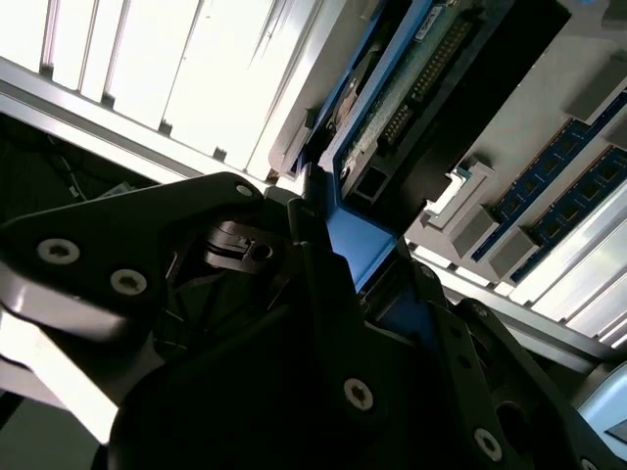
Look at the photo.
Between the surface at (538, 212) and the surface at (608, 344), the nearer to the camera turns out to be the surface at (538, 212).
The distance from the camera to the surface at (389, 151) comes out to 12 centimeters.
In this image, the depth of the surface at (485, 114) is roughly 10 centimeters.
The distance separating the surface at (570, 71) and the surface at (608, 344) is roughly 25 centimeters.
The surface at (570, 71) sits 23 centimeters from the camera.
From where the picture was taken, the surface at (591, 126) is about 22 centimeters away.
